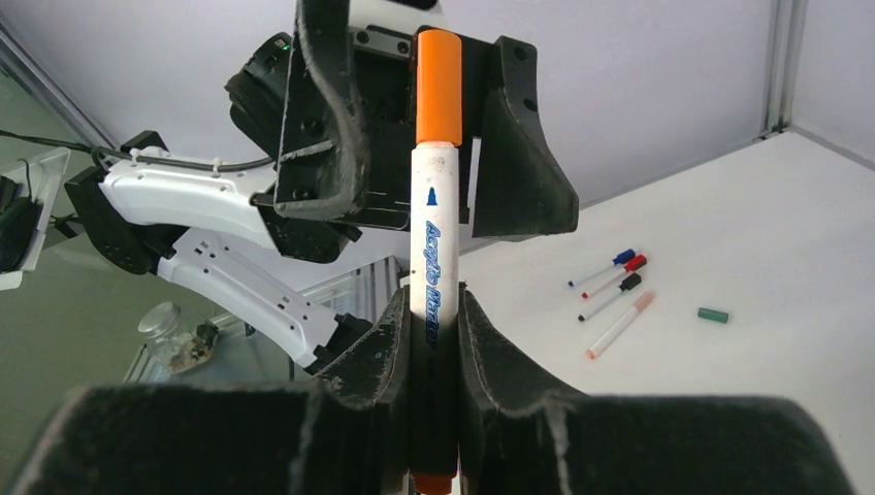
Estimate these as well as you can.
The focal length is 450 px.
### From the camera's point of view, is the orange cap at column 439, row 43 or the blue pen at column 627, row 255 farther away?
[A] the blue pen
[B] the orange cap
[A] the blue pen

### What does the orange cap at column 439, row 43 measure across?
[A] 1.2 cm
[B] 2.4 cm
[A] 1.2 cm

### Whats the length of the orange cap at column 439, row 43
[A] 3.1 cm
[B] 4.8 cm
[A] 3.1 cm

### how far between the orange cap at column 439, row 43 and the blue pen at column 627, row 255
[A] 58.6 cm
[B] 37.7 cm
[A] 58.6 cm

